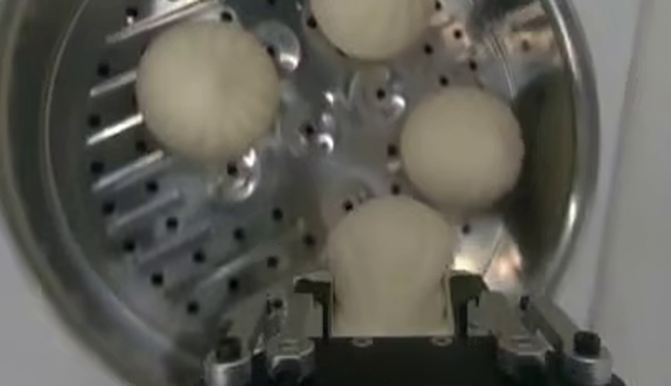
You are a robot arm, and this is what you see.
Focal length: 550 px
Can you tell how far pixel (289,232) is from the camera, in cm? about 31.8 cm
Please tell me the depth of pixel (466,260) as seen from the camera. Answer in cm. about 33.0 cm
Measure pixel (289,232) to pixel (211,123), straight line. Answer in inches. about 3.2 in
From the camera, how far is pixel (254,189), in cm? about 31.5 cm
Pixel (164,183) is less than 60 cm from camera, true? yes
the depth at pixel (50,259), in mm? about 239 mm
